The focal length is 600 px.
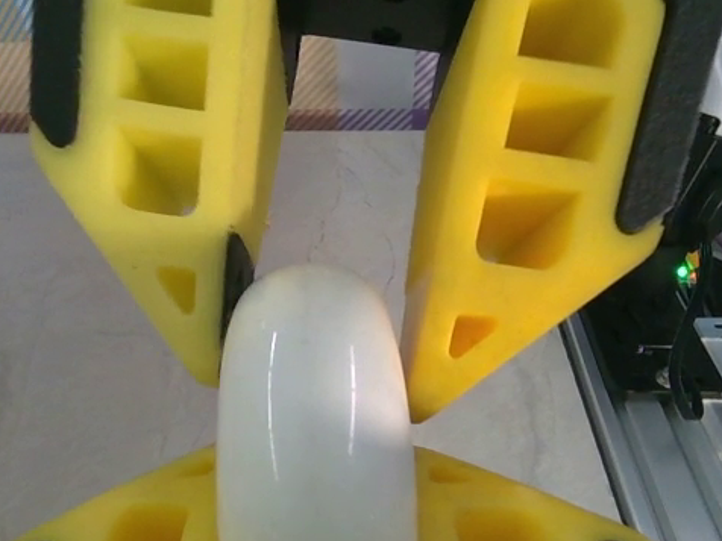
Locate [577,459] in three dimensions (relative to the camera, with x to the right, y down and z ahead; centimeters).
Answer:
(12.5, 11.0, 35.5)

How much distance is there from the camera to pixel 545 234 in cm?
7.8

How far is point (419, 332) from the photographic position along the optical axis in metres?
0.07

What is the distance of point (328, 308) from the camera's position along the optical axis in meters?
0.06

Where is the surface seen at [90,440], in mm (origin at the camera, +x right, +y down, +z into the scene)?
(-167, 105, 358)

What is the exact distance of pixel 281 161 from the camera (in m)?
0.59

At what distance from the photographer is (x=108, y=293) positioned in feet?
1.49

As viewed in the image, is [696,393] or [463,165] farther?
[696,393]

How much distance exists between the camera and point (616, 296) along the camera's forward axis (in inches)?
17.03

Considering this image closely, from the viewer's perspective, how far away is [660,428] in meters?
0.37

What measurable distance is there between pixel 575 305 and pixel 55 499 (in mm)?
349

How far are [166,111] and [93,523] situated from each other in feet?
0.15

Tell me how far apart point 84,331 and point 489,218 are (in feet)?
1.35

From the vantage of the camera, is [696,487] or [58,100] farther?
[696,487]

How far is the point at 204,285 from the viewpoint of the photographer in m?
0.07

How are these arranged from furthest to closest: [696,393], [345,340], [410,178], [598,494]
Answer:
1. [410,178]
2. [696,393]
3. [598,494]
4. [345,340]

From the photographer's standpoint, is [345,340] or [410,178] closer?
[345,340]

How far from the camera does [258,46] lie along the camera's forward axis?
72 mm

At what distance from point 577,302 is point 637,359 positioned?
368 mm

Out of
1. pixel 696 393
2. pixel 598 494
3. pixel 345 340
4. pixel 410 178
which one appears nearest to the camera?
pixel 345 340

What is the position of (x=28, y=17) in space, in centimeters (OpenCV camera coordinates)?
(-37.3, -28.4, 63.3)

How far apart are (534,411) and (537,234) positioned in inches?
12.77

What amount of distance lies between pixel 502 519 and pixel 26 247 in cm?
52.3
